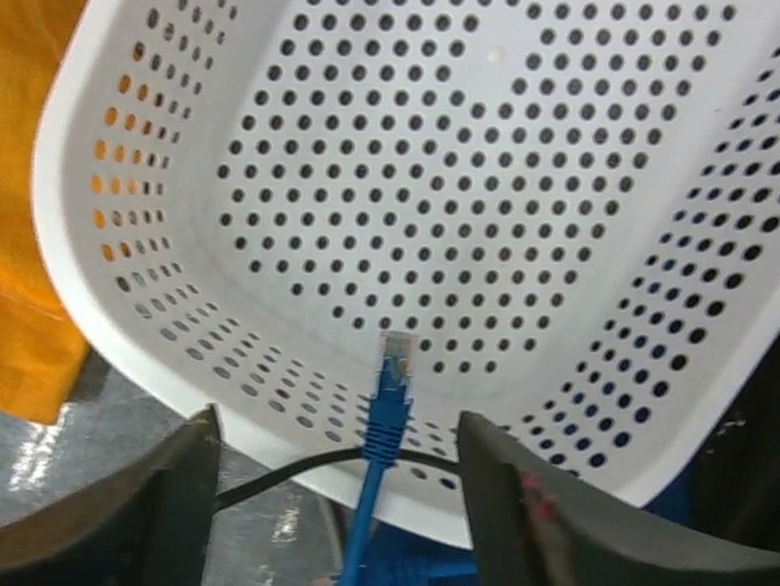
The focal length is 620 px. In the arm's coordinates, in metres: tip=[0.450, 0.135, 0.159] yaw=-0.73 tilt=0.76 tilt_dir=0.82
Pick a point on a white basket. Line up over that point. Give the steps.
White basket: pixel (569, 172)
Going straight down, the gripper lands at: (334, 356)
Gap right in the picture ≈ 0.106 m
Gap up in the picture ≈ 0.083 m
Picture right, in the arm's axes = (cos(yaw), sin(yaw)) = (cos(-0.73), sin(-0.73)) = (0.745, -0.667)
Picture up, in the arm's axes = (-sin(yaw), cos(yaw)) = (0.667, 0.745)
Move = gap right × picture right + gap up × picture up = 0.106 × (0.745, -0.667) + 0.083 × (0.667, 0.745) = (0.134, -0.009) m
Target = tip + move = (0.450, 0.135) + (0.134, -0.009) = (0.584, 0.126) m
Length of the move = √(0.134² + (-0.009)²) = 0.134 m
Lined up before moving (within 0.02 m)? 0.134 ≥ 0.02, so no
